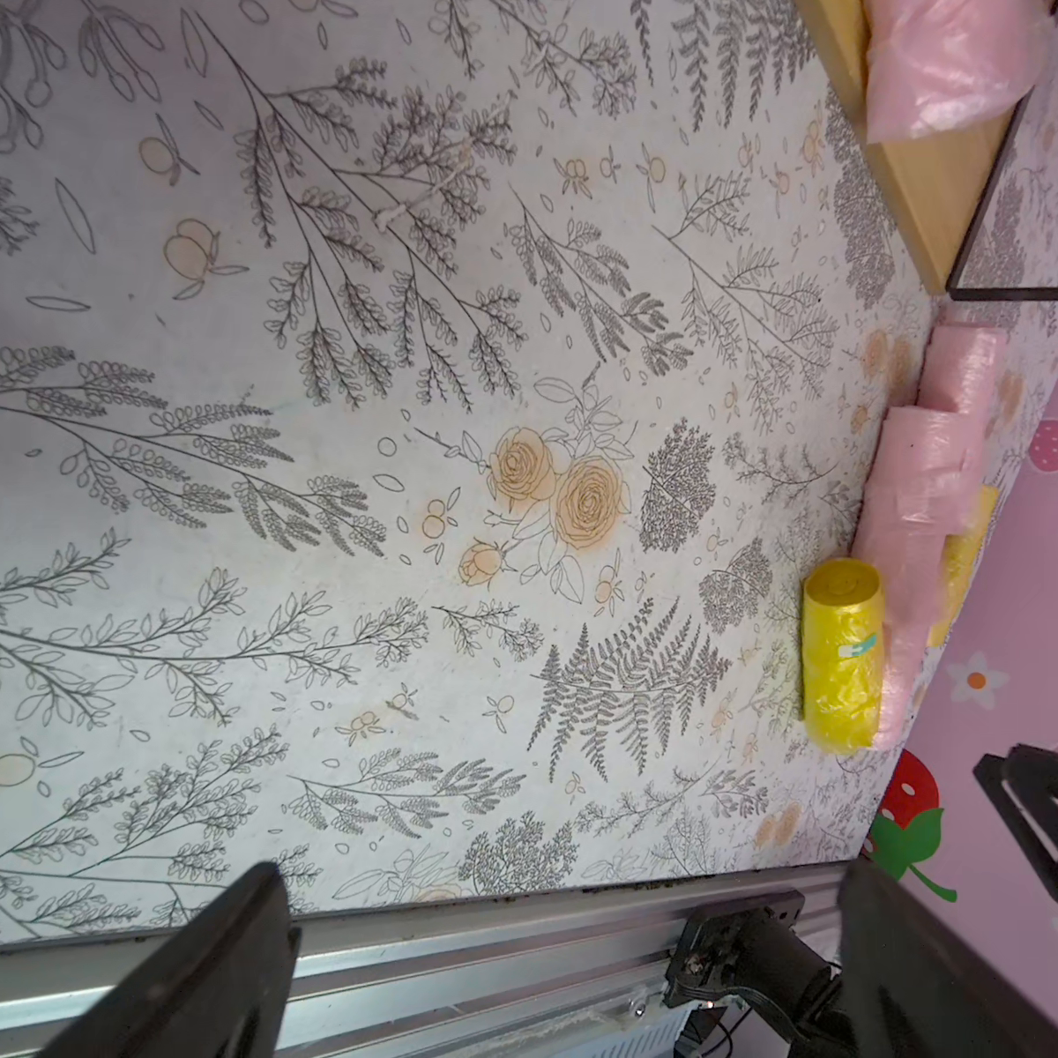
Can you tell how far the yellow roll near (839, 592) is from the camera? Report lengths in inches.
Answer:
15.1 in
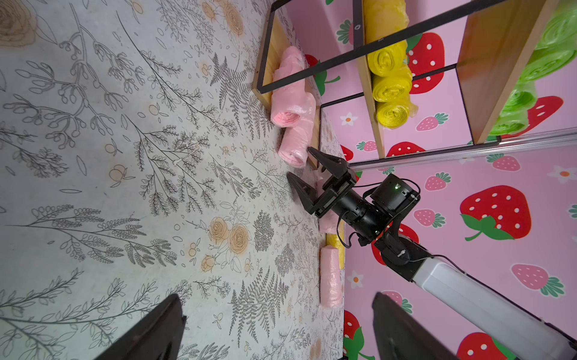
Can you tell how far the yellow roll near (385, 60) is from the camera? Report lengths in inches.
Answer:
10.8 in
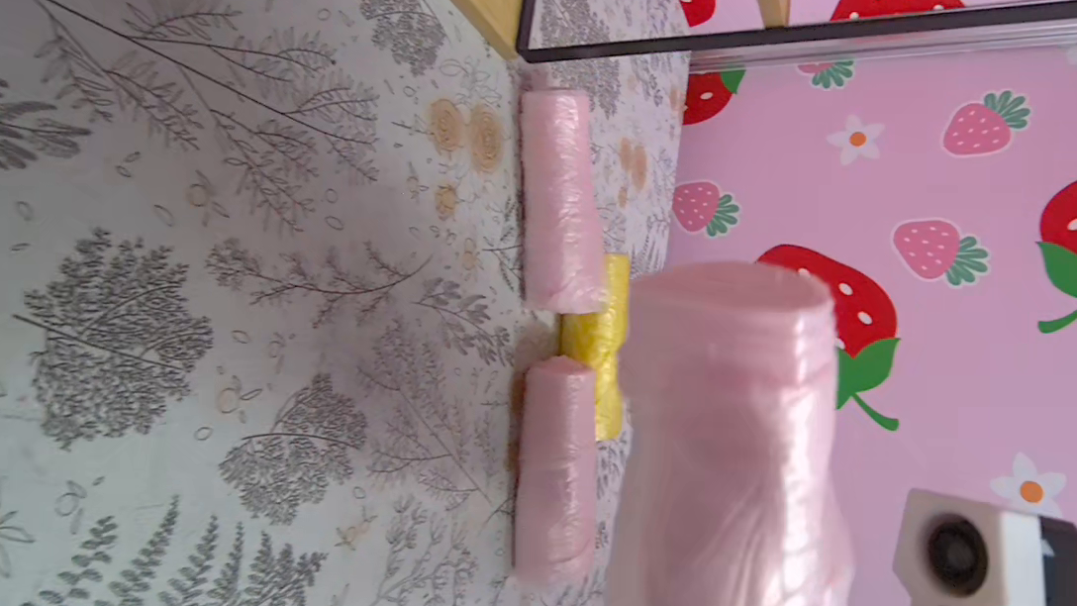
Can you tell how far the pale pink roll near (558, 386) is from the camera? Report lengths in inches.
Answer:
17.4 in
